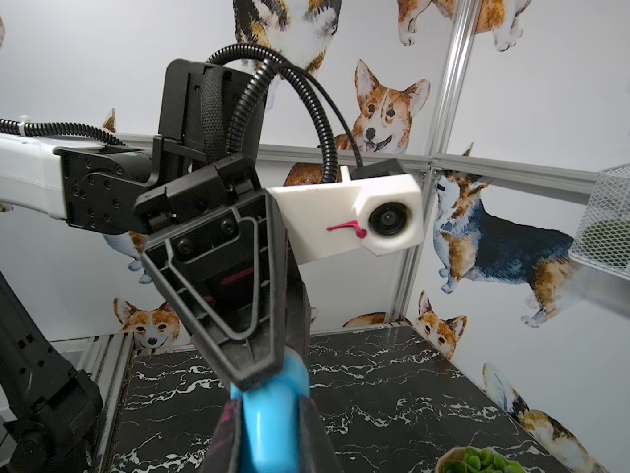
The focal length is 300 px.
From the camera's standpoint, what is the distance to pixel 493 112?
0.661 m

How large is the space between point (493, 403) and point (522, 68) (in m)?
0.601

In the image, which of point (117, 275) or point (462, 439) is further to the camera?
point (117, 275)

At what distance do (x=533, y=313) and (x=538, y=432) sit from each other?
7.90 inches

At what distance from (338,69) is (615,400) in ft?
2.270

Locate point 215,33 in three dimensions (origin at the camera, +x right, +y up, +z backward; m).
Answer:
(-0.183, 0.342, -0.528)

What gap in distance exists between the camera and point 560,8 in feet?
1.845

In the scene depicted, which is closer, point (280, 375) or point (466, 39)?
point (280, 375)

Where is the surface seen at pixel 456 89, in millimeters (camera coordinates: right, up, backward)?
(306, 304, -719)

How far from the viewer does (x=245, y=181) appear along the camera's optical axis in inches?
6.05

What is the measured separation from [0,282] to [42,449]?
18.0cm

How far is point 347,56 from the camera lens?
0.627 m

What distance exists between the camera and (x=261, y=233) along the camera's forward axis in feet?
0.440

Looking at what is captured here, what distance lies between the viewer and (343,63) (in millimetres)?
628

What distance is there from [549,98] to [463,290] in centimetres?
38.0

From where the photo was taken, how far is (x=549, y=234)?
0.594m

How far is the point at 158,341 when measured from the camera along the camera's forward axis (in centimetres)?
67.8

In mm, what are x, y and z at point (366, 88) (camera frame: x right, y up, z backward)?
(102, 292, -660)

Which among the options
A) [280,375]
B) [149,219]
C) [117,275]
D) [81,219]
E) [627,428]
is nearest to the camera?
[280,375]

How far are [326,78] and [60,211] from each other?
548mm

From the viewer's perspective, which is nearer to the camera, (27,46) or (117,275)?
(27,46)

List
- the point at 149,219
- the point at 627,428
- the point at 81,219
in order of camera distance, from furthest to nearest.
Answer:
the point at 627,428
the point at 81,219
the point at 149,219

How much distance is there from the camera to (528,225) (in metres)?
0.625
